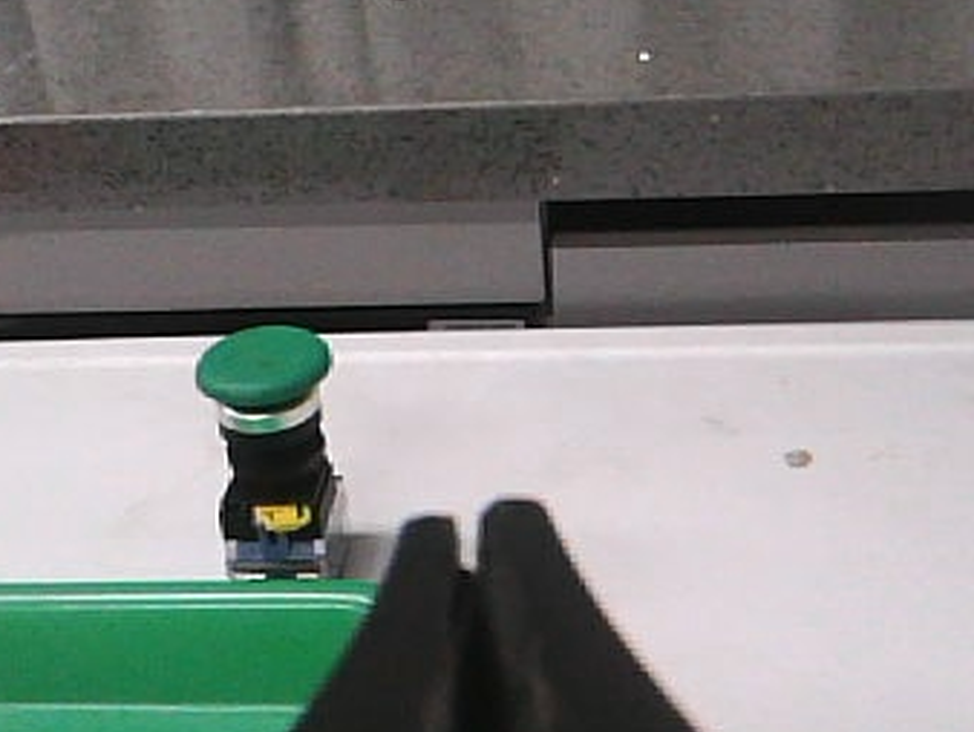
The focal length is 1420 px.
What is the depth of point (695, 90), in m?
0.52
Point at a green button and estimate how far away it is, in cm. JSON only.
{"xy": [260, 370], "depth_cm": 39.4}
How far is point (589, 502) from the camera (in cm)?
45.7
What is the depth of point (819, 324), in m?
0.56
